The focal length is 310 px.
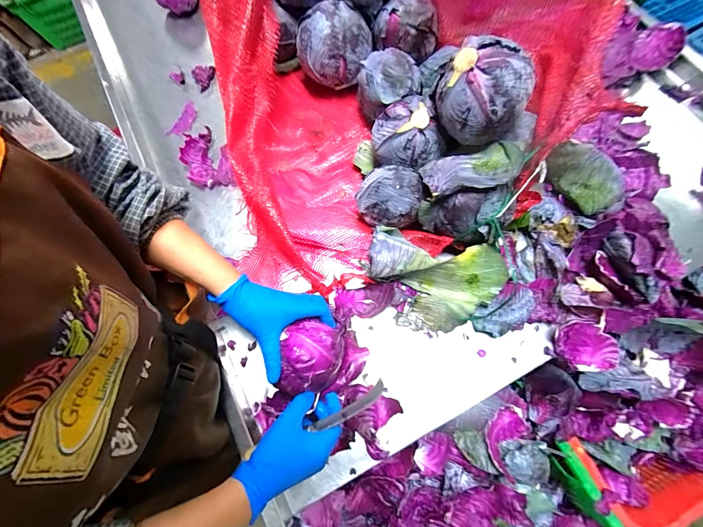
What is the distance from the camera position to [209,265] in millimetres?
387

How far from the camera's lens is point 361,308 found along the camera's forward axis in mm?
537

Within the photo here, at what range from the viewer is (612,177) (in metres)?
0.52

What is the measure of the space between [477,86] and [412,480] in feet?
2.31

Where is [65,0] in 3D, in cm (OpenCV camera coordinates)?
(-110.8, -102.2, 118.5)

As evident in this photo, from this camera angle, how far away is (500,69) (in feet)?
1.34

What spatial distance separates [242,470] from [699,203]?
0.86m

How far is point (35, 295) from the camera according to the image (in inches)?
6.51

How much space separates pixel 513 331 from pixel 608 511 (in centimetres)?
43.5

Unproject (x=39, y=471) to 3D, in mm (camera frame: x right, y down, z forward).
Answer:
(-175, 116, 171)

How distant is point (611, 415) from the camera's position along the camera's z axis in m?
0.65

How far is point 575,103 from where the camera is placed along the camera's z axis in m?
0.43

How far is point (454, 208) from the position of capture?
1.571 ft

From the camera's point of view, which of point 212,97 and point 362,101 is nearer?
point 362,101

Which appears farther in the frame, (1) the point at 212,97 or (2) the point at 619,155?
(1) the point at 212,97

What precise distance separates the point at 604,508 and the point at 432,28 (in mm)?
990

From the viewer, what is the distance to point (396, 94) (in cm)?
56.1

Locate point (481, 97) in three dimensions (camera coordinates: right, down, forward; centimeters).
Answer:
(18.0, -23.0, 42.2)

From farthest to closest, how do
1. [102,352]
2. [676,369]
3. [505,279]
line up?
[676,369]
[505,279]
[102,352]

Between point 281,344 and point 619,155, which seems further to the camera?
point 619,155

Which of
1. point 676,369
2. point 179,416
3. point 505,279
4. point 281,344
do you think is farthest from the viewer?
point 676,369

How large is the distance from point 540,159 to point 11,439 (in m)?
0.59

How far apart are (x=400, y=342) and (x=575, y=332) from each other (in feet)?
0.91
